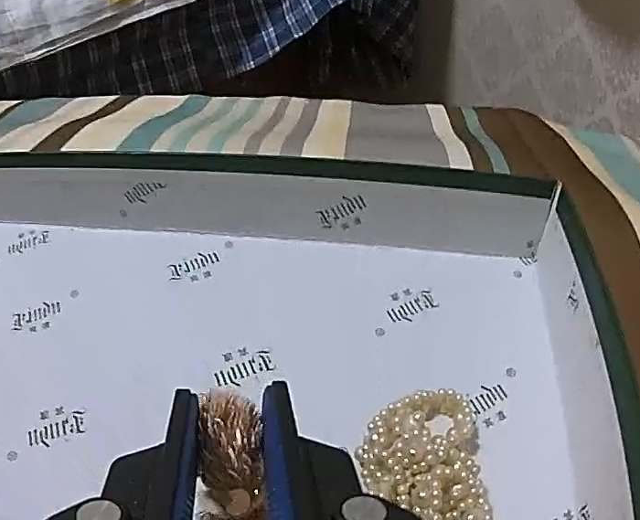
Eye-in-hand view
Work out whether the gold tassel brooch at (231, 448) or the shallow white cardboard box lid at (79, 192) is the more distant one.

the shallow white cardboard box lid

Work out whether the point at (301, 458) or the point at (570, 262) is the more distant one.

the point at (570, 262)

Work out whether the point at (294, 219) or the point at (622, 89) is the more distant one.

the point at (622, 89)

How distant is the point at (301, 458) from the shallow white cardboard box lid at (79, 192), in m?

roughly 0.156m

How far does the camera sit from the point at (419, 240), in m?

roughly 0.203m

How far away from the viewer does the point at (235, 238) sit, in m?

roughly 0.207m

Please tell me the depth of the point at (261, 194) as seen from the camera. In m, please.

roughly 0.197m

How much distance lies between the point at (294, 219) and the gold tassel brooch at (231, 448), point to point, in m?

roughly 0.105m

